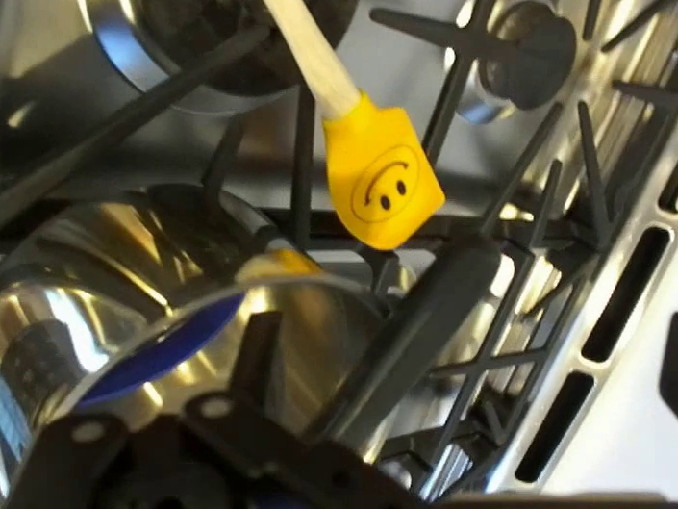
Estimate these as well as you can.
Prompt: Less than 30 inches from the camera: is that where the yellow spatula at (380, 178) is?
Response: Yes

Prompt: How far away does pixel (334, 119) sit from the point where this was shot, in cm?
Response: 35 centimeters

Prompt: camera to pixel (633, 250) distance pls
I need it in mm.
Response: 612 millimeters

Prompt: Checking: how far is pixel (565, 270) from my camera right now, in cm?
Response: 62 centimeters

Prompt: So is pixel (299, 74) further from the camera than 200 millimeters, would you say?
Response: Yes

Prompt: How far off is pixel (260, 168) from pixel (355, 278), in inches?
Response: 4 inches

